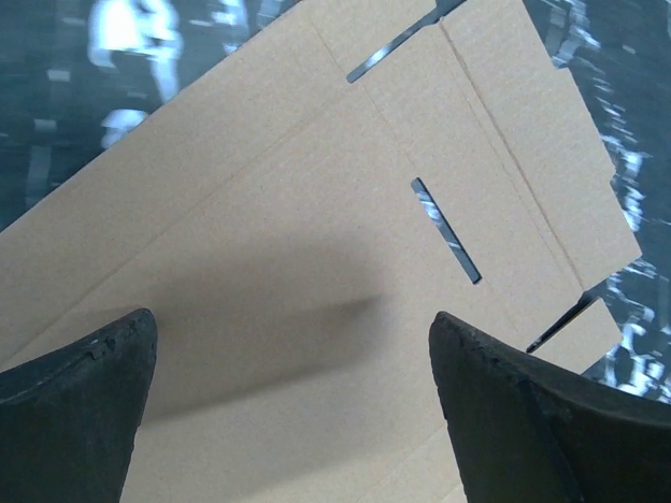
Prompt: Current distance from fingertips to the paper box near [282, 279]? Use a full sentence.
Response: The paper box near [282, 279] sits 1.5cm from the gripper's fingertips.

